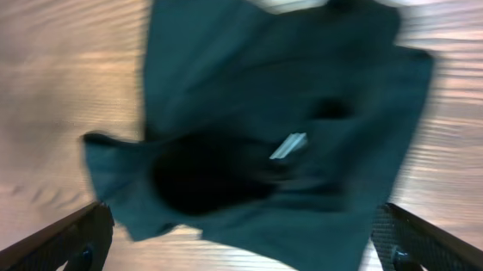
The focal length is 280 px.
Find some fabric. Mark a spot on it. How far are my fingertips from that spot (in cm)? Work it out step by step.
Where the fingertips would meet: pixel (241, 217), depth ~ 9.5 cm
Fabric: pixel (258, 76), depth ~ 22.9 cm
Ahead = object depth - fingertip depth = 22.9 - 9.5 = 13.4 cm
Right of the fingertips ~ 1.4 cm
Down from the fingertips ~ -6.7 cm
Total distance = sqrt(ahead**2 + right**2 + down**2) = sqrt(13.4**2 + 1.4**2 + (-6.7)**2) = 15.0 cm
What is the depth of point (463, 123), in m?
0.217
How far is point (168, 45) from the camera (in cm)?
24.2
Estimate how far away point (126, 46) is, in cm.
26.6
